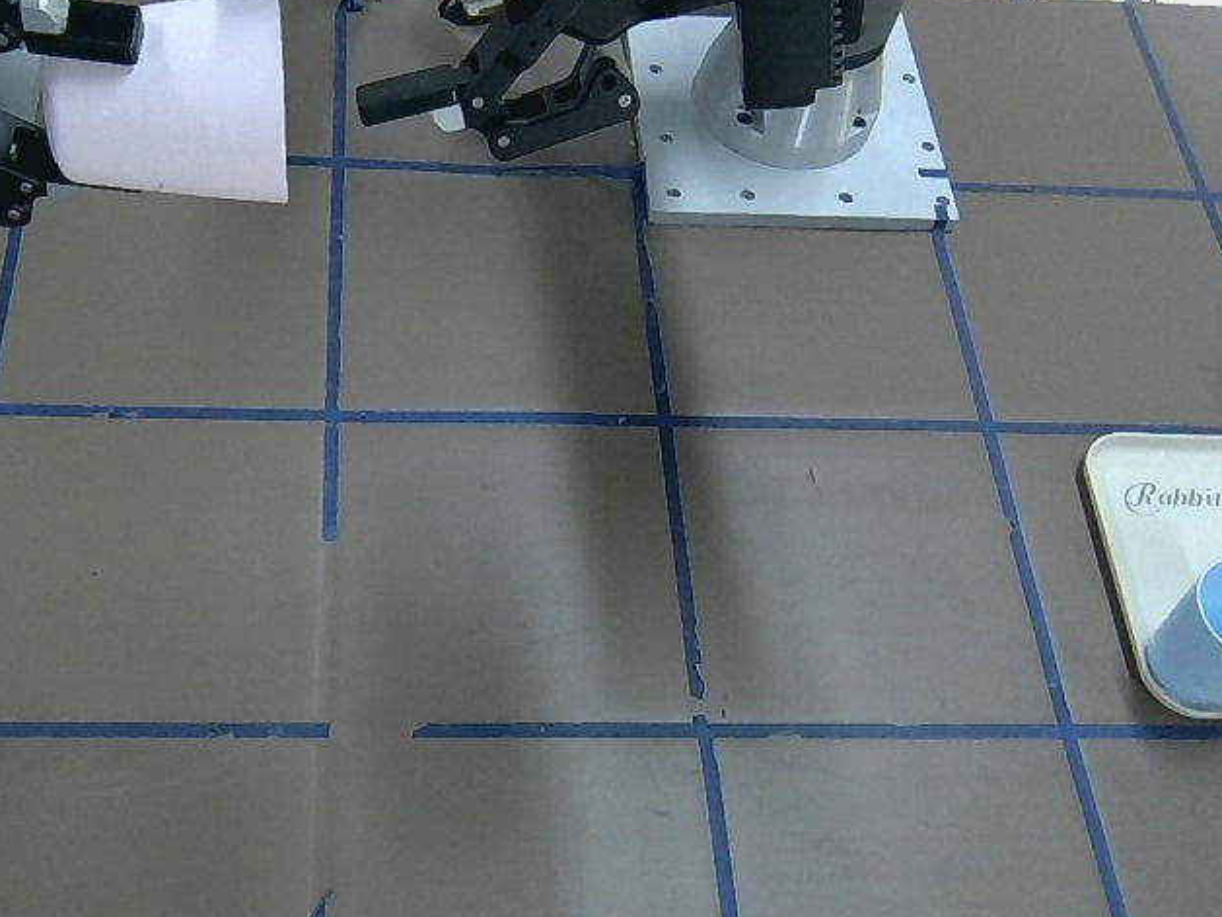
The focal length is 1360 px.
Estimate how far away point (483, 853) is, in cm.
81.9
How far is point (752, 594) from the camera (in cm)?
91.3
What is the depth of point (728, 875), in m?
0.82
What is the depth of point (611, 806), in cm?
83.3
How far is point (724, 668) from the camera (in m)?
0.89
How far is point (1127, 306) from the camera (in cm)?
105.6
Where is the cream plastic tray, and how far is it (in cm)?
(1168, 511), 95.9 cm
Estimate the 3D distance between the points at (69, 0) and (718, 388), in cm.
63.3
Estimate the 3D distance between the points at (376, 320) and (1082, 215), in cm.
58.4
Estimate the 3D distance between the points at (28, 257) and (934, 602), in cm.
70.8
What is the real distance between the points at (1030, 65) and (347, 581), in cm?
77.5
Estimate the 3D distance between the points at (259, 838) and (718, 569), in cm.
35.6
